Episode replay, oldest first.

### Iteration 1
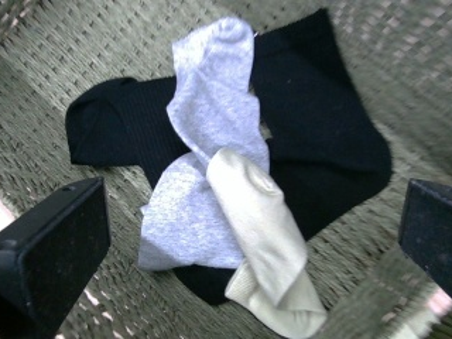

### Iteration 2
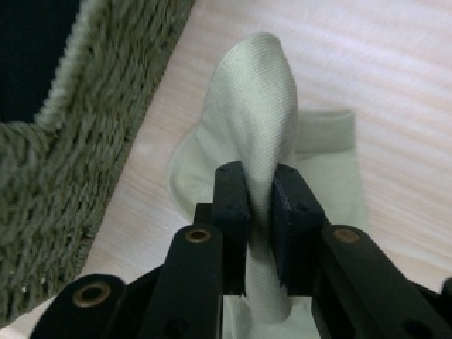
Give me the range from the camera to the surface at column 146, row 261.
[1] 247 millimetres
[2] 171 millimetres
[2]
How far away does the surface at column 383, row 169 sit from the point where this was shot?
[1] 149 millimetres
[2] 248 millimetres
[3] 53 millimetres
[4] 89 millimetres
[1]
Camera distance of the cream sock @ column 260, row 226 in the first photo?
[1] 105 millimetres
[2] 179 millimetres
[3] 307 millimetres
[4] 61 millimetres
[2]
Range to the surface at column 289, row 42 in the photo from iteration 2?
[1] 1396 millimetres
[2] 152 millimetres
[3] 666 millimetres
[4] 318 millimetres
[2]
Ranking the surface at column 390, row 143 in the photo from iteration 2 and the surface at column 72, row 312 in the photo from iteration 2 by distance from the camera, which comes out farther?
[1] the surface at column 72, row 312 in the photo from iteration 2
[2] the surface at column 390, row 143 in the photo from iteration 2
[2]
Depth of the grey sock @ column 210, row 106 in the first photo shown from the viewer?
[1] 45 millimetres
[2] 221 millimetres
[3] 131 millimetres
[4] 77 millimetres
[2]
